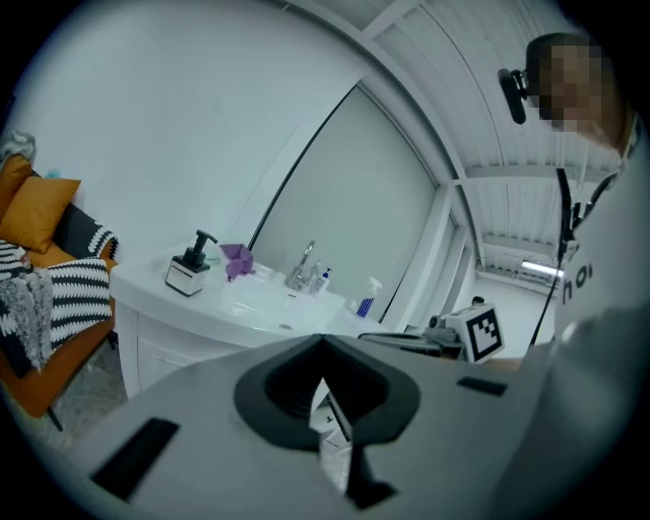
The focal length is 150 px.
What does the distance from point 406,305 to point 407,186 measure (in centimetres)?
125.5

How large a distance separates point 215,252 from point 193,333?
45.4 cm

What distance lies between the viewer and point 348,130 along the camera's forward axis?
0.973m

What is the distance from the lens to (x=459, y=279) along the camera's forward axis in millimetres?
2415

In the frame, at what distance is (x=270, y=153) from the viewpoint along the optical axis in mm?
642

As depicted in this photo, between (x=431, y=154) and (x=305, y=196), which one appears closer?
(x=305, y=196)

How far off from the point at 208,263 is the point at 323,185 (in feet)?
2.709

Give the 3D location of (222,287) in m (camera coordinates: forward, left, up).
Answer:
(0.431, 0.314, -0.091)

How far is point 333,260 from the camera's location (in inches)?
44.42

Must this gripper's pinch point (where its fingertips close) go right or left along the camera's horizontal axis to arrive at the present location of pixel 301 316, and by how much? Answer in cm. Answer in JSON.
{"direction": "left", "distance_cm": 10.1}

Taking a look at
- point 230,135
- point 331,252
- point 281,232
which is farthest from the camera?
point 331,252

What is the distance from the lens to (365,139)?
1.050 meters

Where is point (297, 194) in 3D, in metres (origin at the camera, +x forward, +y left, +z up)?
(0.912, 0.159, 0.407)

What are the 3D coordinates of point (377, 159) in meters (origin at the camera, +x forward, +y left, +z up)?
(1.139, -0.470, 0.852)

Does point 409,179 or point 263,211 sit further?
point 409,179

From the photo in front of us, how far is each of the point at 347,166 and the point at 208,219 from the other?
97.5cm

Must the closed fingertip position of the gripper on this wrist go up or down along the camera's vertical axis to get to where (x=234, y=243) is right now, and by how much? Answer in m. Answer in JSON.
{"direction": "up", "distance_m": 0.127}

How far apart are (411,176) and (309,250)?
1.473 meters

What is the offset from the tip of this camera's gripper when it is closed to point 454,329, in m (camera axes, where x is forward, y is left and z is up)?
(0.048, -0.170, -0.042)

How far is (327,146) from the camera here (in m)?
0.932

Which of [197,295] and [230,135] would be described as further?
[230,135]

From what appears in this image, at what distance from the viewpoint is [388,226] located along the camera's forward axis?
133.8 cm

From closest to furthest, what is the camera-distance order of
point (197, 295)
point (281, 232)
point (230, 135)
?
point (197, 295), point (230, 135), point (281, 232)

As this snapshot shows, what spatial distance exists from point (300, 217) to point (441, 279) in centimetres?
239.1

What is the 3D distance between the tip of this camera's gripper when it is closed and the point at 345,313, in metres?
0.747

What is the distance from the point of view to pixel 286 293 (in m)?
0.692

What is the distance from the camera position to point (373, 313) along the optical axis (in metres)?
1.516
